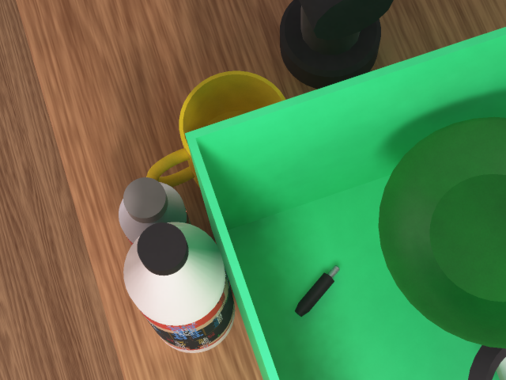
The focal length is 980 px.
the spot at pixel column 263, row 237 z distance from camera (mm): 801
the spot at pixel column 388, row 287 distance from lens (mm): 785
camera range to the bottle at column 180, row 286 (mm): 618
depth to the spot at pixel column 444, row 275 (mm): 643
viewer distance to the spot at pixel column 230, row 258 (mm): 574
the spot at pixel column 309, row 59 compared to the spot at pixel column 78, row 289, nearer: spot at pixel column 309, row 59
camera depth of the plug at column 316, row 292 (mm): 775
